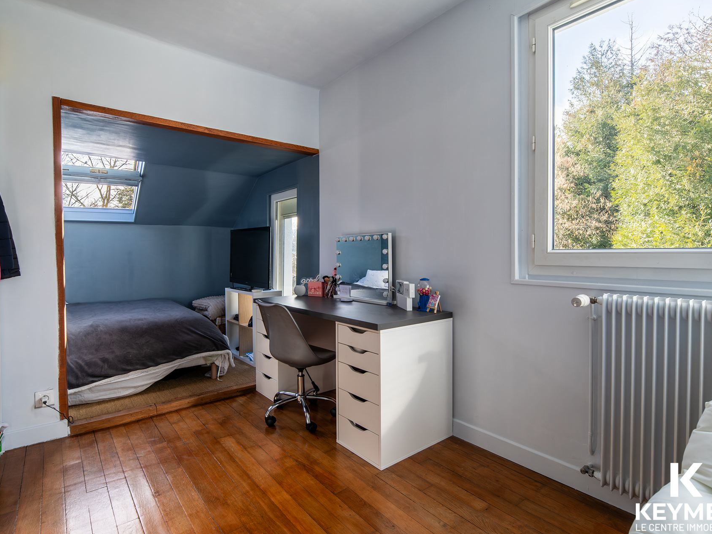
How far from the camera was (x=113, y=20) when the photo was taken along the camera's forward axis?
252cm

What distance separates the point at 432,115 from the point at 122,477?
276 centimetres

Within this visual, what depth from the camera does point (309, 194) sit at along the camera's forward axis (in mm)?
3865

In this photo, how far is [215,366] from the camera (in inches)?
139

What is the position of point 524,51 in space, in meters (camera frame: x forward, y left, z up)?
(2.16, -0.90, 1.15)

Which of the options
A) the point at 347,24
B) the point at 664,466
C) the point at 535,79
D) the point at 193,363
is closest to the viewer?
the point at 664,466

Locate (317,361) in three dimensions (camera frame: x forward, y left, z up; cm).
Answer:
(253, 25, -61)

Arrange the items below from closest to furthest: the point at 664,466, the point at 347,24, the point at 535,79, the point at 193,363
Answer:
the point at 664,466
the point at 535,79
the point at 347,24
the point at 193,363

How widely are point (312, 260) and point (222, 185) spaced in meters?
1.93

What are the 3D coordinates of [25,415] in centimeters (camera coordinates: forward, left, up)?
(229, 199, -89)

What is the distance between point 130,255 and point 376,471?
4414mm

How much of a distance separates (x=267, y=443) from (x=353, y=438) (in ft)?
1.78

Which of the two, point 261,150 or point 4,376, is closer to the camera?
point 4,376

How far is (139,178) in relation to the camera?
14.8 ft

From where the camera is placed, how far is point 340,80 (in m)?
3.40

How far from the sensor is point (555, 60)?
2.08 m

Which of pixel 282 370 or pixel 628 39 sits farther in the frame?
pixel 282 370

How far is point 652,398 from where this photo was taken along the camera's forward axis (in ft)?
5.30

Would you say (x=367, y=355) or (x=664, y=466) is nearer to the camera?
(x=664, y=466)

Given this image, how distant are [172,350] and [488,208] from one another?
266 centimetres

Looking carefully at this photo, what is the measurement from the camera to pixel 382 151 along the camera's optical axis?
2983 millimetres

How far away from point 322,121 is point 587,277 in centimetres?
259

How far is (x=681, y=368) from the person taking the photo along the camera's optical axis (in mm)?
1558
